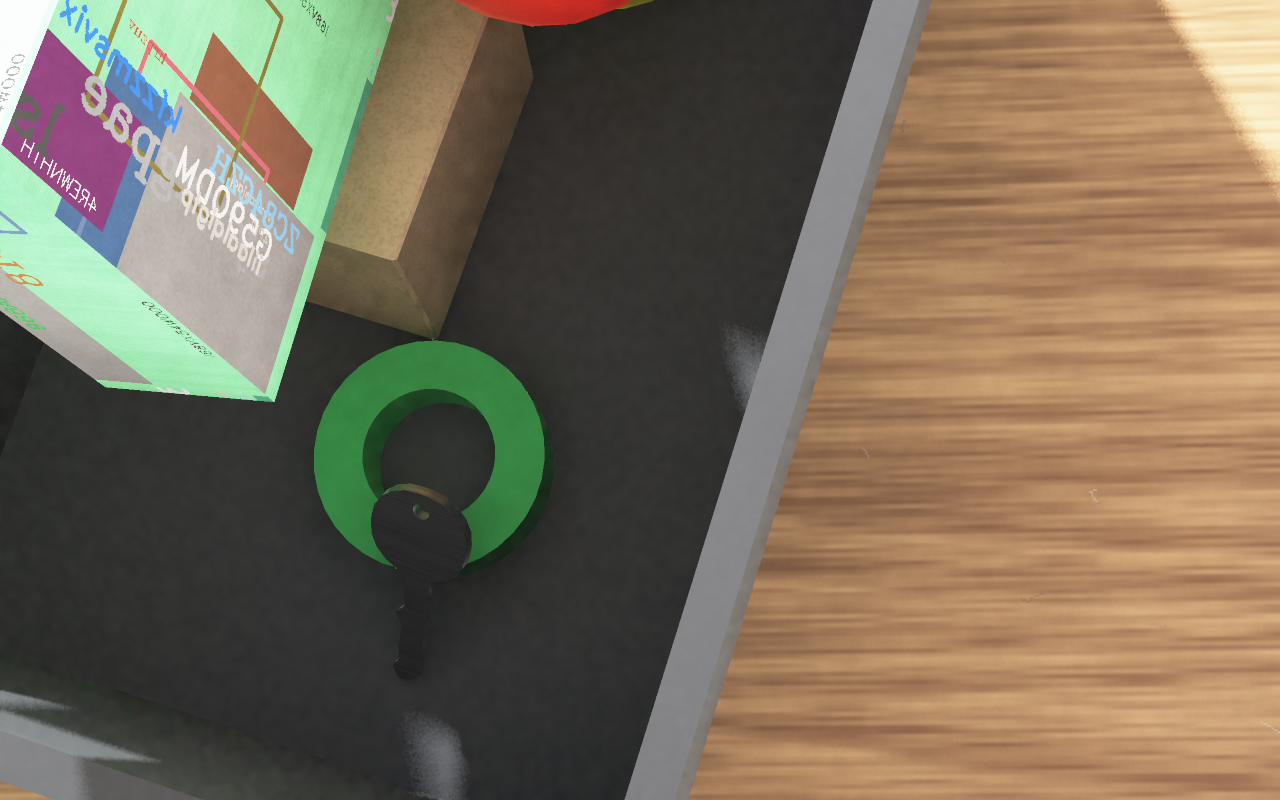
### What is the direct line distance between point <397, 431> and the key @ <419, 557> (millimetres)? Answer in JSON.
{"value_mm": 46}

### 220 mm: is the key @ <419, 557> farther than that from the camera? Answer in JSON.
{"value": true}

### Depth estimate for point <303, 631>, please. In millimetres, please. Answer in JSON.
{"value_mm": 407}

### From where this photo was taken, how far away is point <336, 737> (millimetres)? Answer in JSON.
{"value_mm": 402}

### How far from the camera would you say point <710, 242> is (millimetres)? Answer in JSON.
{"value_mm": 418}

### Tell me if point <372, 102> is nearer to the camera than 900 mm. Answer in JSON.
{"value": true}

